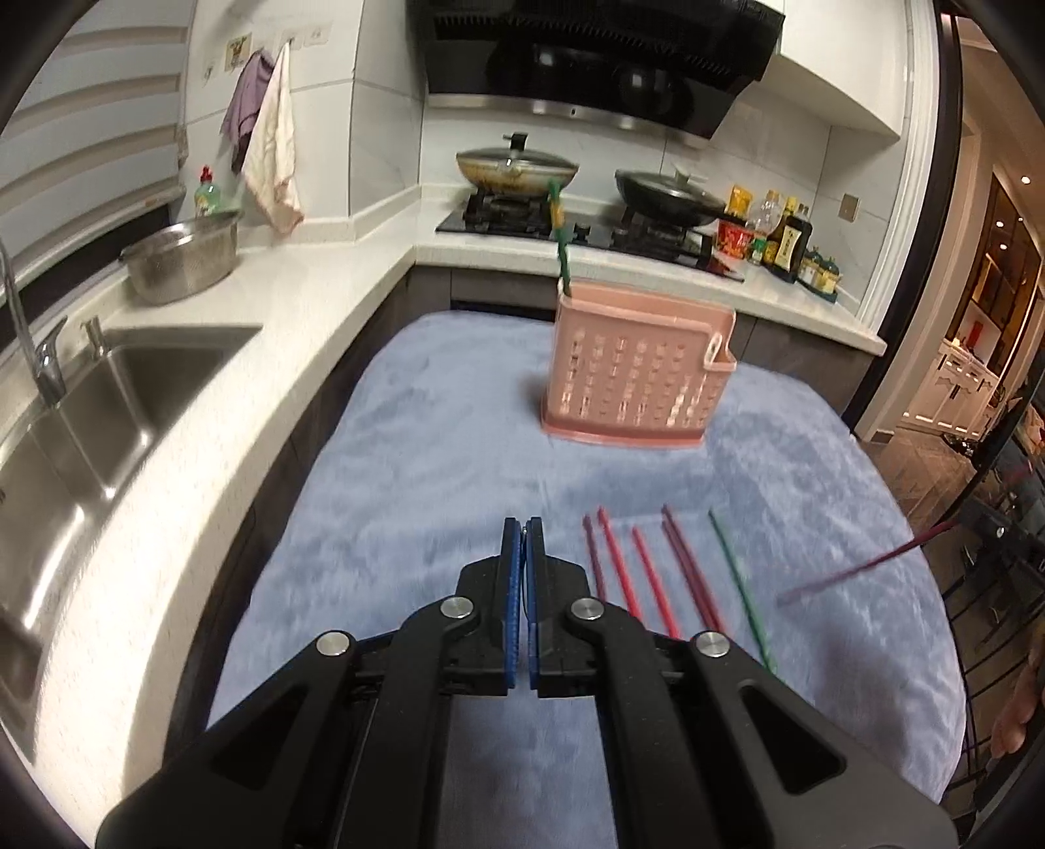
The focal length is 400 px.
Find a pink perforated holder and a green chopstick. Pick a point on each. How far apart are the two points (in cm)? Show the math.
Pink perforated holder: pixel (644, 366), depth ≈ 35.4 cm
Green chopstick: pixel (720, 531), depth ≈ 32.3 cm
Difference across the image ≈ 16.4 cm
Depth difference = 35.4 - 32.3 = 3.1 cm
Straight-line distance = √(difference across the image² + depth difference²) = √(16.4² + 3.1²) = 16.7 cm
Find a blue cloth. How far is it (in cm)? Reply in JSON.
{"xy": [437, 449], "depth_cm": 37.6}
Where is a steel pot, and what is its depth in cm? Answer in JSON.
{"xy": [520, 172], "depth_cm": 80.1}
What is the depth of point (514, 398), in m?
0.45
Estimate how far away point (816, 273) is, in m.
1.01
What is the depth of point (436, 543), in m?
0.29
